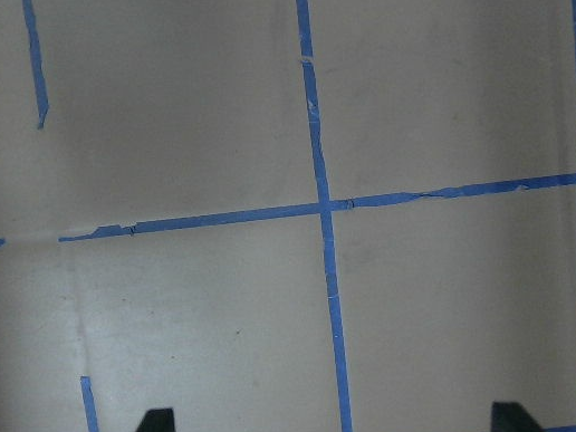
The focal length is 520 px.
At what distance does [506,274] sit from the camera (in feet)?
1.58

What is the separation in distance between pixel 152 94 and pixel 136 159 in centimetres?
6.1

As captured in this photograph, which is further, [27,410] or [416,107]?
[27,410]

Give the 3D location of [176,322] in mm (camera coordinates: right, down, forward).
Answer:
(-107, 102, 497)

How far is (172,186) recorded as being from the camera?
0.48 m

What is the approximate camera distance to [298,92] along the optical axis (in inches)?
18.61

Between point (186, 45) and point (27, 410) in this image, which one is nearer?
point (186, 45)

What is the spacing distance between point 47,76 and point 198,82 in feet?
0.45

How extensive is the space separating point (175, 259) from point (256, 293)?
3.24 inches

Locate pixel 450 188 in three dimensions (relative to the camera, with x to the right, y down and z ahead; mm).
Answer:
(149, -26, 476)

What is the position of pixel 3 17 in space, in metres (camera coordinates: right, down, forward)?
(-0.257, -0.180, 0.475)

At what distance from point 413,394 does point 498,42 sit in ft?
1.09

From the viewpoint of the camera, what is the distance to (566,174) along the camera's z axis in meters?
0.47

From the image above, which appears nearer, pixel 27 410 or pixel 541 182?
pixel 541 182

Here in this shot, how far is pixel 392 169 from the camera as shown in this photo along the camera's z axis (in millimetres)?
476

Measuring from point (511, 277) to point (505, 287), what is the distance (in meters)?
0.01

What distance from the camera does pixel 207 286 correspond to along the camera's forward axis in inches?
19.38

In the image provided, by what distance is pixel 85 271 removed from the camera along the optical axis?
495 mm

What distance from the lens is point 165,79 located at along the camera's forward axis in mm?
476

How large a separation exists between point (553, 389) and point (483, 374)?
6.8 centimetres

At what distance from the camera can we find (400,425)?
499 mm
